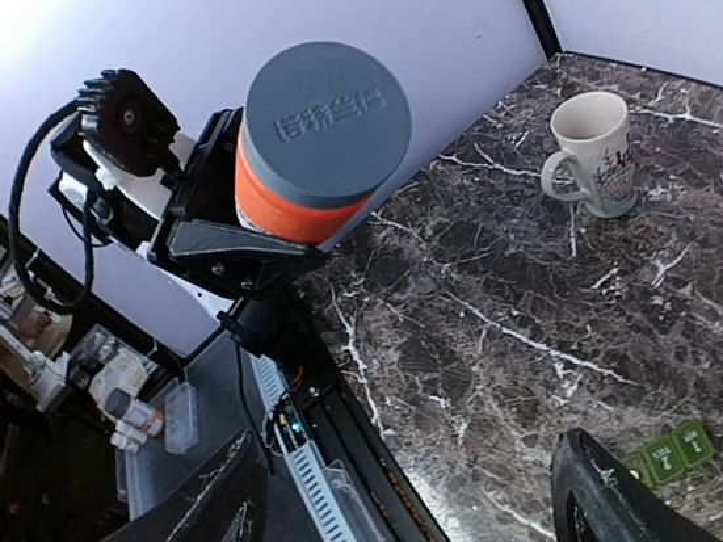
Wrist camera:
If this image were displayed normally, would the marble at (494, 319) show up on the left or right half?
Options: right | left
Answer: right
Suppose someone mistakenly exchanged the positions of the grey-blue cap at (328, 114) and the marble. Would the marble end up on the left or right of the grey-blue cap at (328, 114) from this camera's view?
Options: left | right
Answer: left
With y measured upward from the image's bottom edge, is the y of the grey-blue cap at (328, 114) less than the y of the marble?
Options: no | yes
Answer: no
In top-left-origin pixel coordinates, would checking whether the y of the marble is below the y of the grey-blue cap at (328, 114) numerically return true?
Options: no | yes
Answer: no
Dragging both straight at the camera, does the marble reach it before the grey-blue cap at (328, 114)?
Options: yes | no
Answer: no
Pulled directly away from the camera, would the marble lead the way ahead of the grey-blue cap at (328, 114)?
Options: no | yes
Answer: yes
